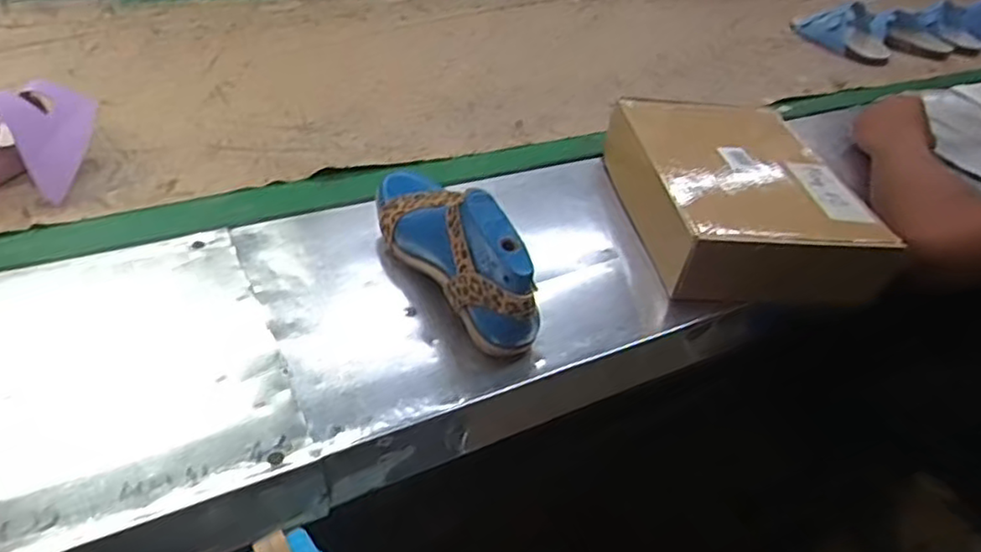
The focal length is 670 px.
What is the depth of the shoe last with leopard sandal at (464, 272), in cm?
58.0
